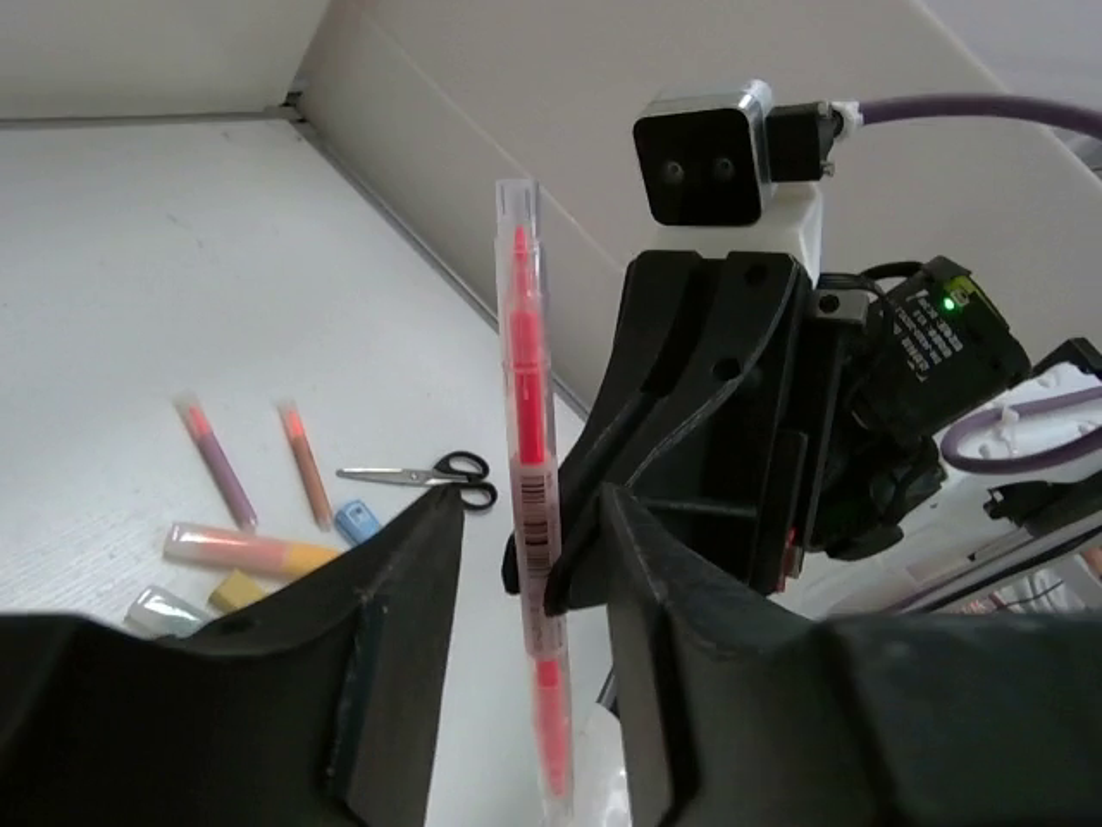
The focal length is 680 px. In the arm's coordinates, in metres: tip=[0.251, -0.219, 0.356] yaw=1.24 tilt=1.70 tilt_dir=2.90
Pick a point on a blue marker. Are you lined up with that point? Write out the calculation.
Blue marker: at (353, 517)
Spot straight below the gripper: (529, 496)
Offset right in the image ≈ 0.048 m (measured in the arm's xy plane; from this camera angle, the point appears left of the landing spot)
Offset up in the image ≈ 0.242 m (measured in the arm's xy plane; from this camera angle, the point appears below the landing spot)
Image right, in the arm's axes = (cos(yaw), sin(yaw)) = (cos(1.24), sin(1.24)) = (0.325, 0.946)
Image up, in the arm's axes = (-sin(yaw), cos(yaw)) = (-0.946, 0.325)
Move = offset right · image right + offset up · image up = 0.048 · (0.325, 0.946) + 0.242 · (-0.946, 0.325) = (-0.213, 0.124) m
New position = tip + move = (0.251, -0.219) + (-0.213, 0.124) = (0.038, -0.095) m
Distance to move = √((-0.213)² + 0.124²) = 0.246 m
Lined up (within 0.02 m)? 0.246 ≥ 0.02, so no
